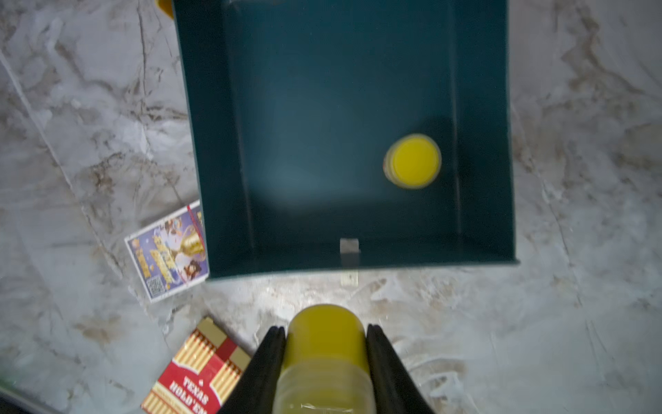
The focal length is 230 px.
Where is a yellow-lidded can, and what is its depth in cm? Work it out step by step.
Pixel: (412, 160)
Opposite edges: (395, 142), (430, 182)
Size in pixels = sqrt((430 - 395)^2 + (182 - 142)^2) = 53 px
Real size: about 3.4 cm
Depth = focal length * real size / size in pixels = 230 * 3.4 / 53 = 14.8 cm
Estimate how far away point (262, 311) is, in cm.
21.4
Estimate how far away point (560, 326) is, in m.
0.185
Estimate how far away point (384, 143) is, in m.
0.189
